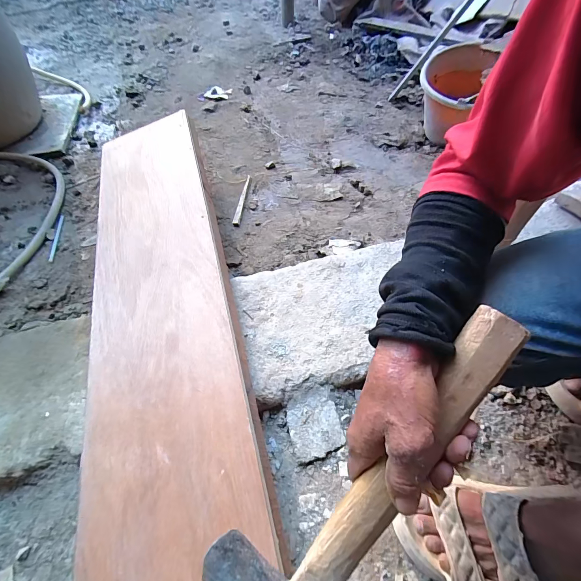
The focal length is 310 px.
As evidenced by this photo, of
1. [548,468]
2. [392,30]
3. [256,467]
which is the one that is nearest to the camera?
[256,467]

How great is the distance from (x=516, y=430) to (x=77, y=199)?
1138 millimetres

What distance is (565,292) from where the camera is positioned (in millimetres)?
274

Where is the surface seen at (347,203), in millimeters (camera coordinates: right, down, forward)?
(151, -230, 818)

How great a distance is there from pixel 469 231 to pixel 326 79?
1.303 meters

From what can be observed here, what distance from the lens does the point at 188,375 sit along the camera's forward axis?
44.6 cm

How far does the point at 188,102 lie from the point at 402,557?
148.0 centimetres

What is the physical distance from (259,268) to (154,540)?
0.473m

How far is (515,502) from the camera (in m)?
0.356

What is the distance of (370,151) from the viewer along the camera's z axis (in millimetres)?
975

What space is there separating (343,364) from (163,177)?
1.895 feet

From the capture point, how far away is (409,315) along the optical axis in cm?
24.0

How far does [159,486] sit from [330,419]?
0.800 feet

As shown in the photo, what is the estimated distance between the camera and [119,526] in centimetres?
37.5

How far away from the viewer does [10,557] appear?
0.422 meters

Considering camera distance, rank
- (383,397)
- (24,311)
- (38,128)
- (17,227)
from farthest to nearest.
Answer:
(38,128) > (17,227) > (24,311) > (383,397)

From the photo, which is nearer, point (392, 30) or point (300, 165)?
point (300, 165)

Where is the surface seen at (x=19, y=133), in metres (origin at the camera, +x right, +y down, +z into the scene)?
(-0.914, -0.530, 1.042)

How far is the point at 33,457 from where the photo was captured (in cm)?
45.1

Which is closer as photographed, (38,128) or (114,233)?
(114,233)

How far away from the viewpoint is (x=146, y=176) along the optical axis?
0.724 meters

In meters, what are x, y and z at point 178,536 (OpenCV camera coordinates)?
(-0.126, 0.279, 0.350)

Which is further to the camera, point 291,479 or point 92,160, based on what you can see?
point 92,160
